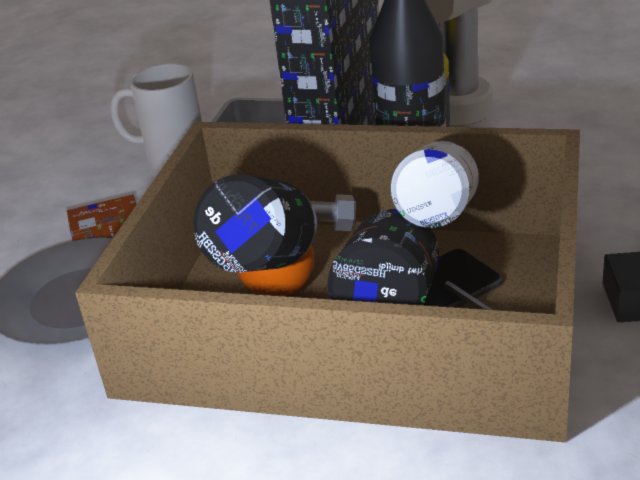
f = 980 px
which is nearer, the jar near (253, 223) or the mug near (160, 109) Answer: The jar
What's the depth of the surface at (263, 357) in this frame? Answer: Approx. 31.7 in
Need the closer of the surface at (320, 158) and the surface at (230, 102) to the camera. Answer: The surface at (320, 158)
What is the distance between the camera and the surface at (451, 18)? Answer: Approx. 45.4 in
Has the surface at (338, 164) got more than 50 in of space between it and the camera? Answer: No
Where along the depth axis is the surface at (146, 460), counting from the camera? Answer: Approx. 31.9 in
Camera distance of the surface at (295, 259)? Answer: Approx. 34.7 in
